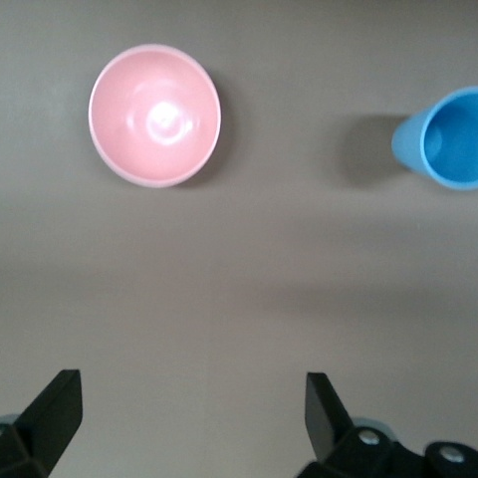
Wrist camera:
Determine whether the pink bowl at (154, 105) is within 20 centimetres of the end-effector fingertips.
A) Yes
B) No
B) No
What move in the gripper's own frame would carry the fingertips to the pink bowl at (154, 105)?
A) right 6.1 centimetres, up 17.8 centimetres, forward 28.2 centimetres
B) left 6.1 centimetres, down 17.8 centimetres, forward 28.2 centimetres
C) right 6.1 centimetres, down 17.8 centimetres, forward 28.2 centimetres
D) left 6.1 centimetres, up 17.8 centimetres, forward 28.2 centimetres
D) left 6.1 centimetres, up 17.8 centimetres, forward 28.2 centimetres
